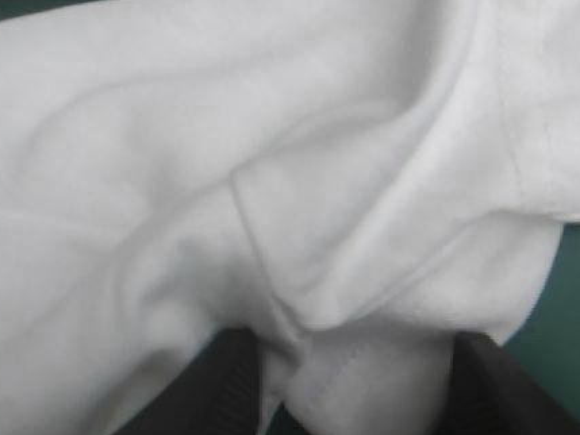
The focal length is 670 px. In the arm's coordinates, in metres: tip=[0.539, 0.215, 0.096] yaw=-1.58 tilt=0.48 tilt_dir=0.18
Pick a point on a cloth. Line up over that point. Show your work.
Cloth: pixel (334, 150)
Going straight down, the gripper lands at: (354, 377)
Gap right in the image ≈ -0.003 m
Gap up in the image ≈ 0.040 m
Image right, in the arm's axes = (cos(yaw), sin(yaw)) = (cos(-1.58), sin(-1.58)) = (-0.009, -1.000)
Image up, in the arm's axes = (-sin(yaw), cos(yaw)) = (1.000, -0.009)
Move = gap right × image right + gap up × image up = -0.003 × (-0.009, -1.000) + 0.040 × (1.000, -0.009) = (0.040, 0.003) m
New position = tip + move = (0.539, 0.215) + (0.040, 0.003) = (0.579, 0.218) m
Length of the move = √(0.040² + 0.003²) = 0.040 m
Lined up before the move (within 0.02 m)? 0.040 ≥ 0.02, so no
